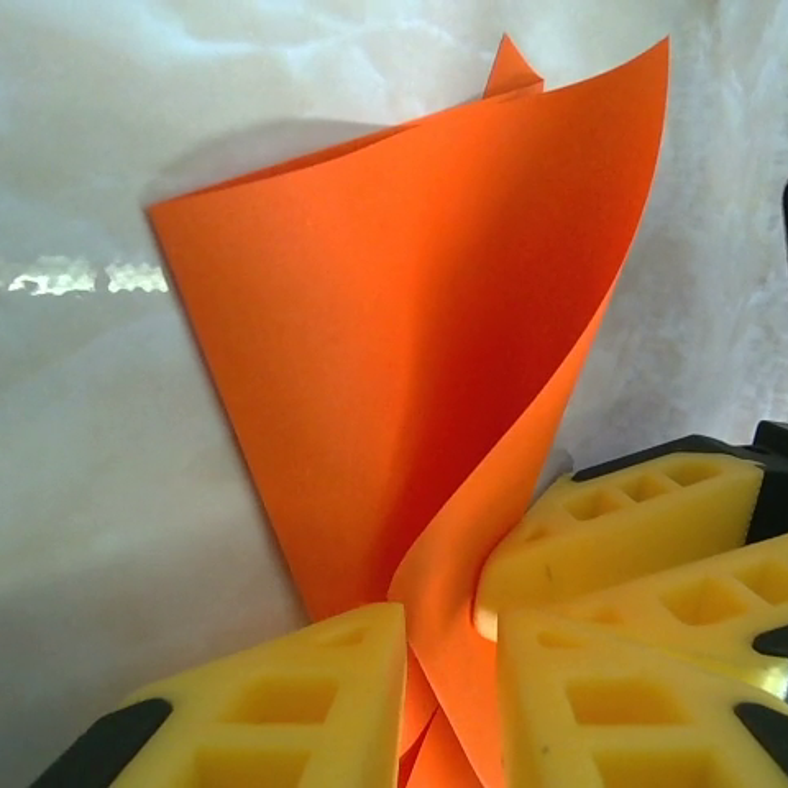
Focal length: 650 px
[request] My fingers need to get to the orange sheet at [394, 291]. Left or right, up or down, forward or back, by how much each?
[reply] Should be 9 mm to the left, 45 mm up and 21 mm forward.
